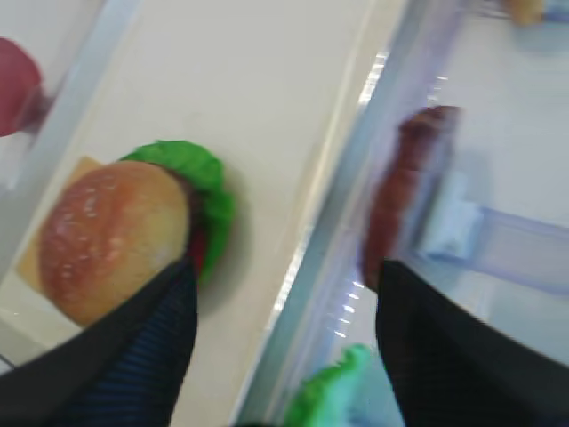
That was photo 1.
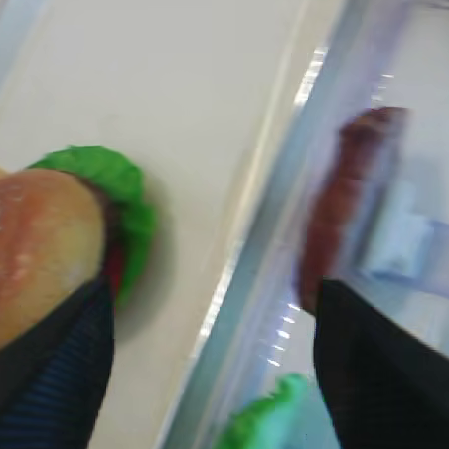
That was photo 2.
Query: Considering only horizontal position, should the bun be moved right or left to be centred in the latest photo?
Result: Right
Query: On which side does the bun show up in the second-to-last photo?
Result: Left
